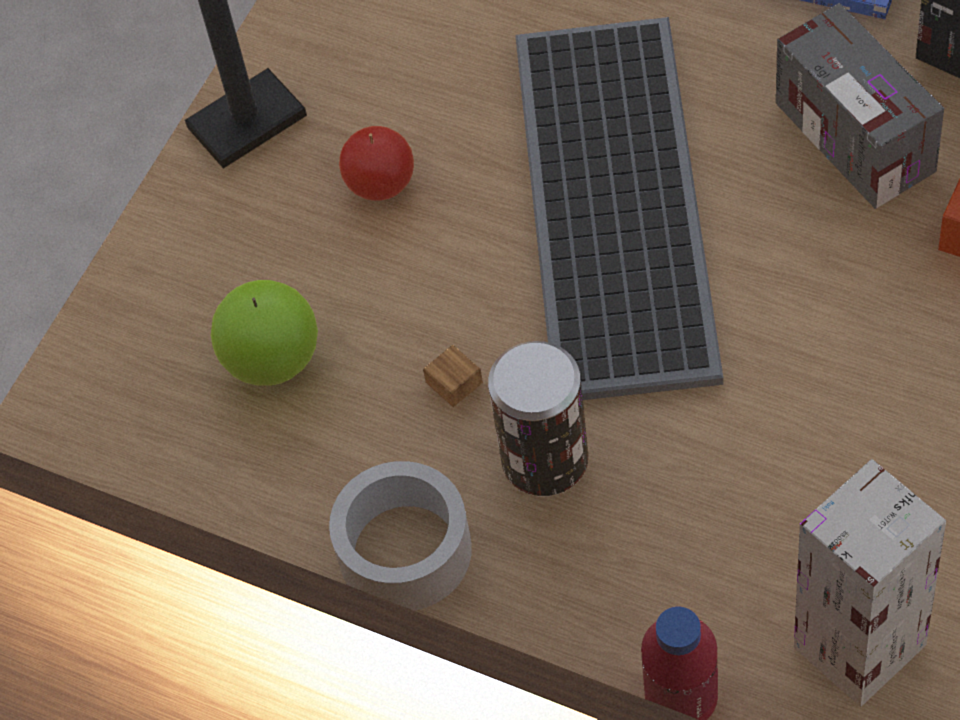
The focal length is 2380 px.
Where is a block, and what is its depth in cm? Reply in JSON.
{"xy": [453, 375], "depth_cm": 182.6}
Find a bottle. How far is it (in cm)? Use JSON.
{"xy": [681, 663], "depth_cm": 160.5}
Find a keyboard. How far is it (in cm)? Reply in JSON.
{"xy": [617, 209], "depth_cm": 190.3}
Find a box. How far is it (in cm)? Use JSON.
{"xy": [858, 105], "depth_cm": 184.8}
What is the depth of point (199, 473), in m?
1.826
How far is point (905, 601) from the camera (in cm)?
158.7
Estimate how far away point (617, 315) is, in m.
1.850
